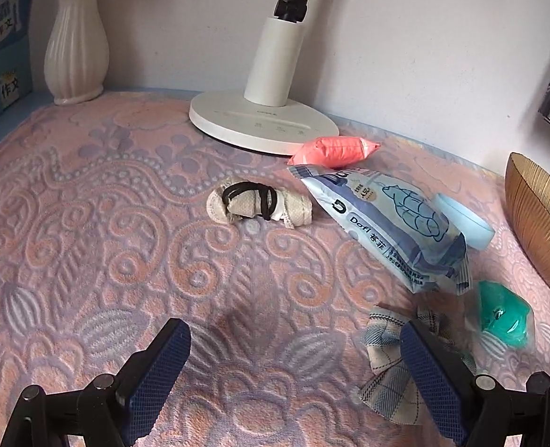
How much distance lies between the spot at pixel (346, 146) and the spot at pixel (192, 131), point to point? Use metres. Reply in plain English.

Measured in 3D, the distance from the spot at pixel (346, 146) to the spot at pixel (192, 131) is 0.135 metres.

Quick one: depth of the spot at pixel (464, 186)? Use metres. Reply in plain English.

In this image, the depth of the spot at pixel (464, 186) is roughly 0.300 metres.

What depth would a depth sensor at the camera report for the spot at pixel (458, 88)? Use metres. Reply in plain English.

Looking through the camera, the spot at pixel (458, 88) is about 0.341 metres away.

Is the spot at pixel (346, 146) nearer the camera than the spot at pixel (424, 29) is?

Yes.

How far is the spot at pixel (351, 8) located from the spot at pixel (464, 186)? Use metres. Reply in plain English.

The spot at pixel (464, 186) lies at a distance from the spot at pixel (351, 8) of about 0.265 metres.

